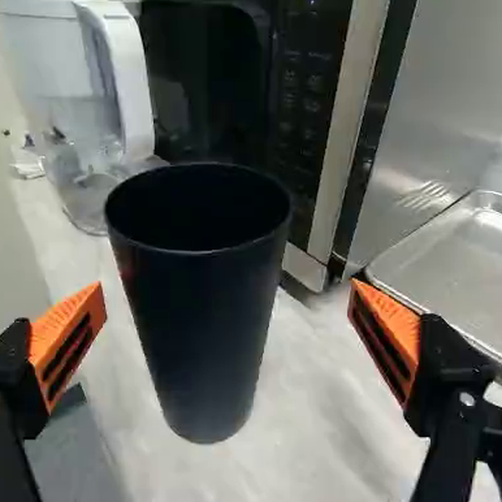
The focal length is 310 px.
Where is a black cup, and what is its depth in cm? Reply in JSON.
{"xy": [202, 319], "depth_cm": 13.4}
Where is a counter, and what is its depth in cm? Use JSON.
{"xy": [308, 462], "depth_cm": 19.9}
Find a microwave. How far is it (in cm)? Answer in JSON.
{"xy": [328, 78], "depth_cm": 20.2}
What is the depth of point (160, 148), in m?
0.453
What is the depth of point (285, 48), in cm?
22.1
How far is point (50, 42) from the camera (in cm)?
27.0
